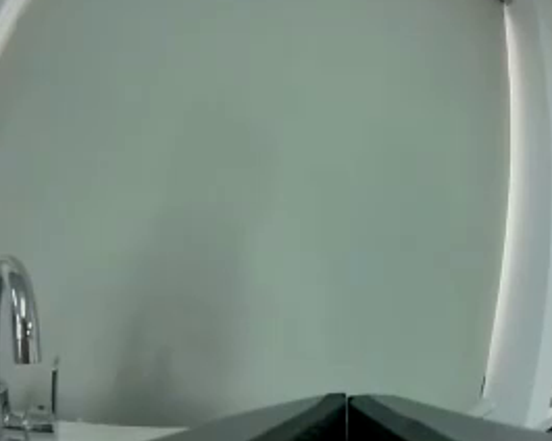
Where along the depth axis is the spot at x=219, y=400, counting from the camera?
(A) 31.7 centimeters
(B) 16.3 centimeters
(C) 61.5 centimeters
C
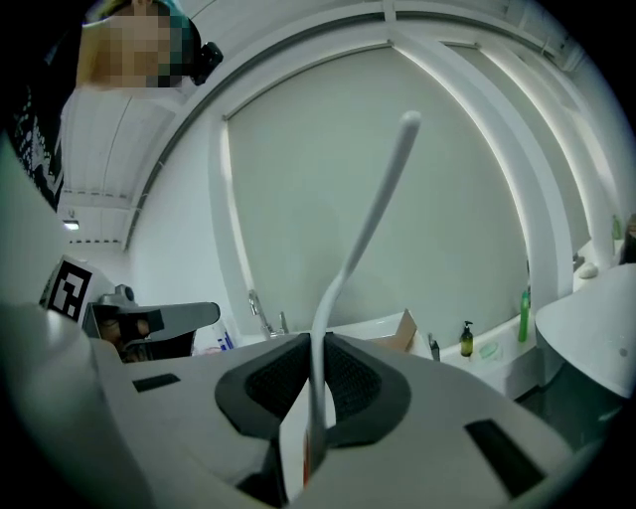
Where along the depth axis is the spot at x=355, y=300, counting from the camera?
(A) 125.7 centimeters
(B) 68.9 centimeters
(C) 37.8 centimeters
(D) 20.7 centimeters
B
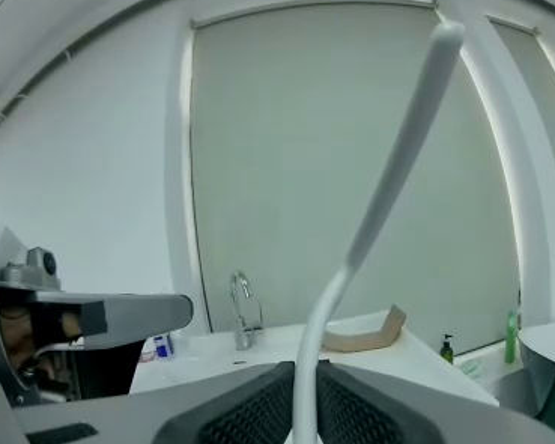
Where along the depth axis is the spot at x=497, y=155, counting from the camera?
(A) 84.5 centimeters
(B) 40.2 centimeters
A
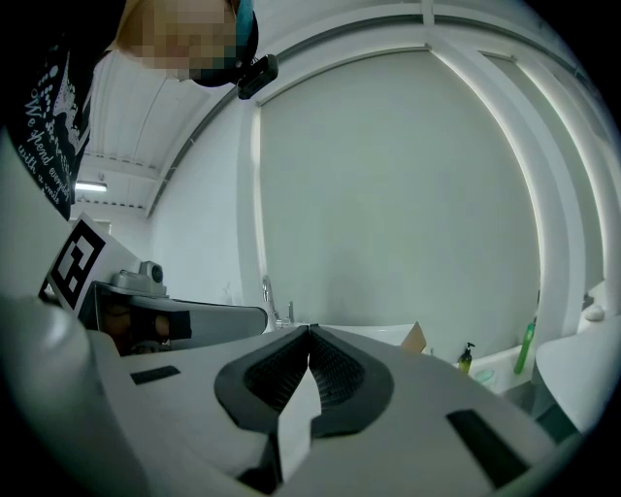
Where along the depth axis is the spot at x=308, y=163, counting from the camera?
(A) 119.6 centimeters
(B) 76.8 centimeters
B
